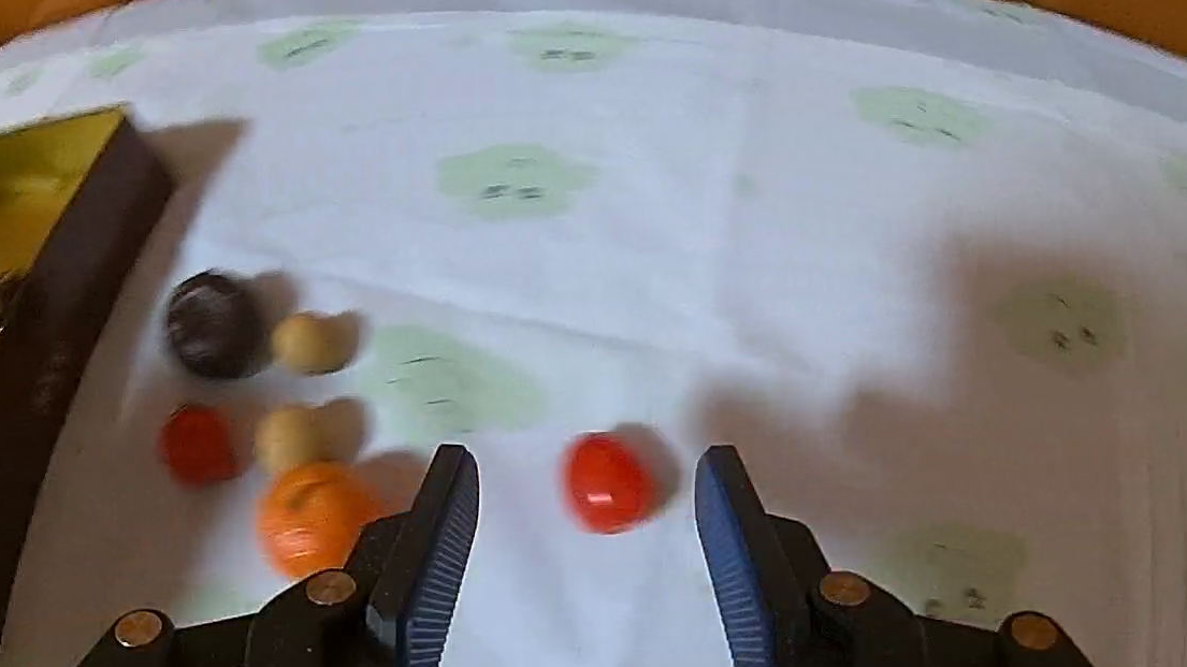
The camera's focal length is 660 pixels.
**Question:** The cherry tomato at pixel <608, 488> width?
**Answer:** 24 mm.

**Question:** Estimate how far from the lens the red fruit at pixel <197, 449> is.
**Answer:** 199 mm.

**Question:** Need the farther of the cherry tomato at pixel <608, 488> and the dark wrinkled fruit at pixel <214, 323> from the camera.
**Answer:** The dark wrinkled fruit.

